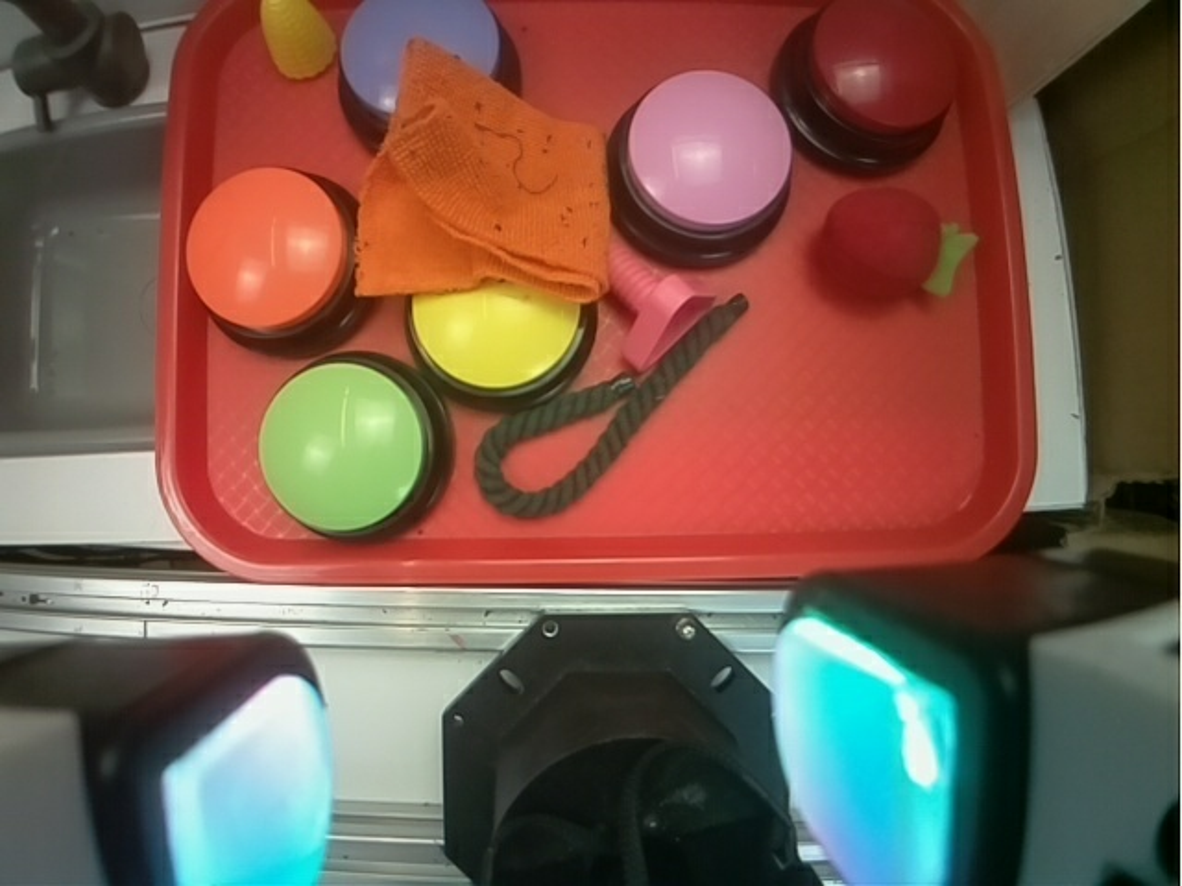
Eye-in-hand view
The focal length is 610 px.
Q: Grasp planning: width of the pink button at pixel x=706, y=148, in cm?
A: I'd estimate 7.3 cm.
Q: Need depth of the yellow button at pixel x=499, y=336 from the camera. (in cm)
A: 24.9 cm, roughly.
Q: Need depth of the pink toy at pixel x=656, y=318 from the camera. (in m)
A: 0.247 m, roughly.
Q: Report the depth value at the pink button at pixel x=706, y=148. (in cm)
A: Roughly 25.5 cm.
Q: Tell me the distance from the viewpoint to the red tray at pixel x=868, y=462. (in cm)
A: Around 28.7 cm.
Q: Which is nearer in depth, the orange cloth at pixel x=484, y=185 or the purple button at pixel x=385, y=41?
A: Should be the orange cloth.
